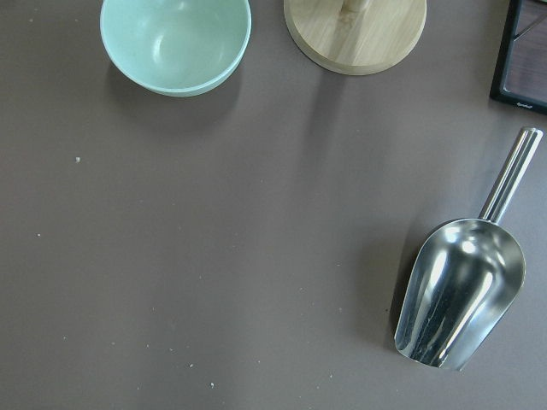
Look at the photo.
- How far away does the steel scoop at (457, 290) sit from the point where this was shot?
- I'd say 37.0 centimeters.
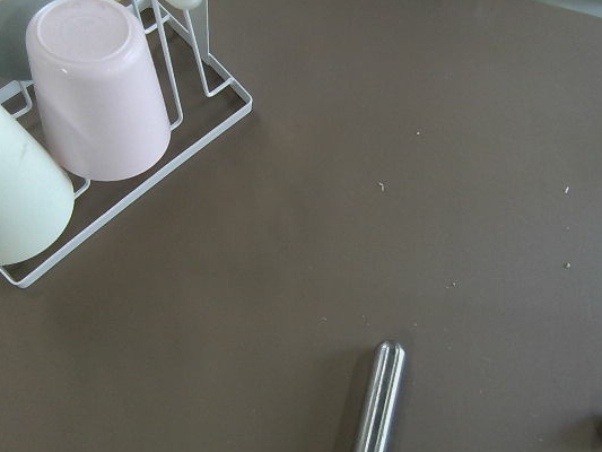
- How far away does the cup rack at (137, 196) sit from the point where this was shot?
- I'd say 42.9 centimeters.
